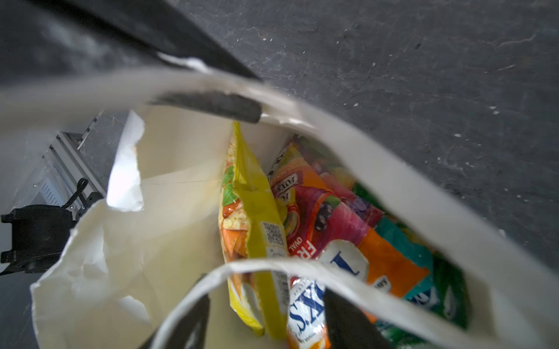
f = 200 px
Nearer to camera: the spot at pixel [472, 150], or the spot at pixel [127, 168]?
Answer:
The spot at pixel [127, 168].
what is distance of the spot at pixel [376, 249] to the camera
Answer in millimeters. A rough figure will do.
Answer:
147 mm.
Looking at this photo, what's the depth of the spot at pixel [64, 190], in millimeters? A rough figure will do.
Answer:
454 mm.
Need the farther of the spot at pixel [428, 62] and the spot at pixel [295, 35] from the camera.
Answer:
The spot at pixel [295, 35].
